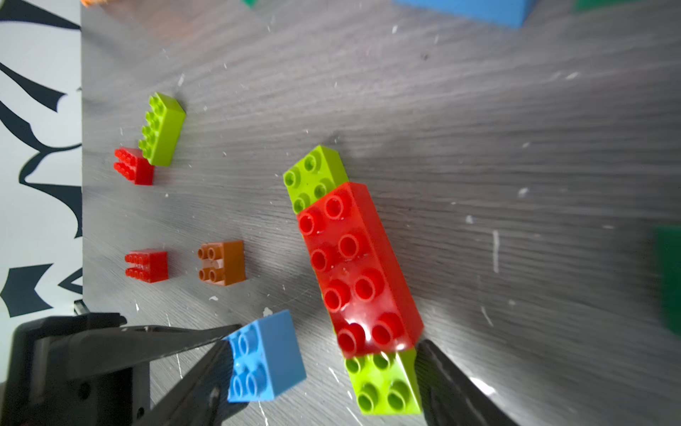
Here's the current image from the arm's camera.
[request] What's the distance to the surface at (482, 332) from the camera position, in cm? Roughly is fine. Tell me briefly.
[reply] Looking through the camera, the surface at (482, 332) is about 11 cm away.
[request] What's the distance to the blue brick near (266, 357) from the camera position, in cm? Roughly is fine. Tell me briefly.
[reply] Looking through the camera, the blue brick near (266, 357) is about 11 cm away.
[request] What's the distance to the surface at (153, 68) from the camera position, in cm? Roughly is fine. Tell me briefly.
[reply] Looking through the camera, the surface at (153, 68) is about 31 cm away.
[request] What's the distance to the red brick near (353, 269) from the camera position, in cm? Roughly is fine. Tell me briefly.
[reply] Looking through the camera, the red brick near (353, 269) is about 11 cm away.
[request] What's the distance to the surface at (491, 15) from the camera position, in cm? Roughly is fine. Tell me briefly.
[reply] Looking through the camera, the surface at (491, 15) is about 10 cm away.
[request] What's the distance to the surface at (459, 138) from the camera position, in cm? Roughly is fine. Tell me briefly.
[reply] Looking through the camera, the surface at (459, 138) is about 11 cm away.
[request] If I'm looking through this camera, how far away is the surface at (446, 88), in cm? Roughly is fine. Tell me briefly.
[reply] The surface at (446, 88) appears at a camera distance of 11 cm.
